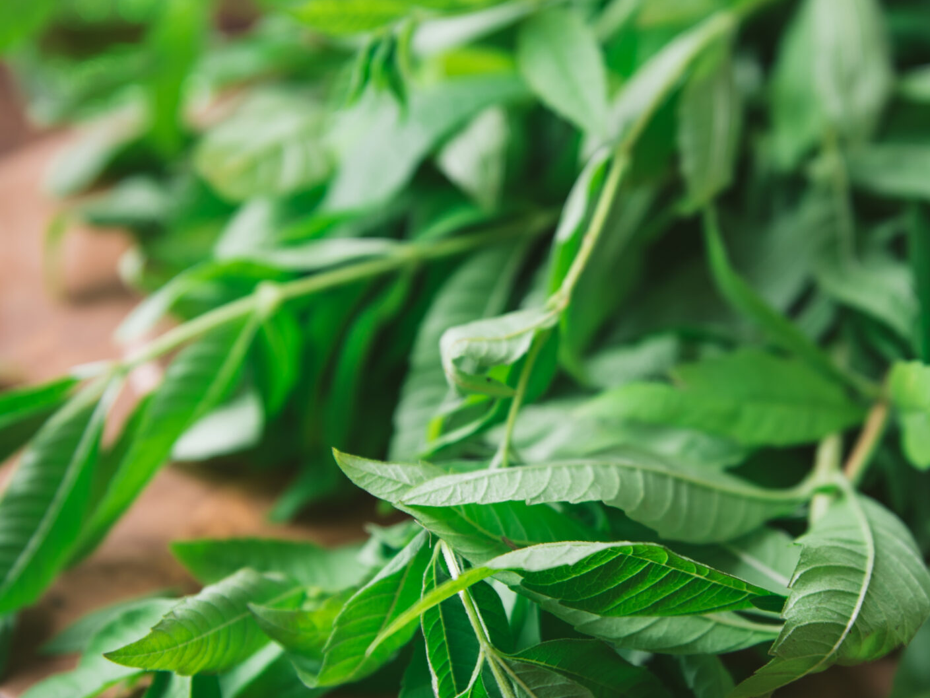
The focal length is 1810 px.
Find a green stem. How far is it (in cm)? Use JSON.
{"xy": [321, 283], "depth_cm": 33.8}
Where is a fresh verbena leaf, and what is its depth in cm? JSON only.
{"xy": [608, 486], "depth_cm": 28.9}
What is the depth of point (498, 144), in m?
0.349
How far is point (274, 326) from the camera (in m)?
0.340
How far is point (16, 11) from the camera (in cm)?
38.9
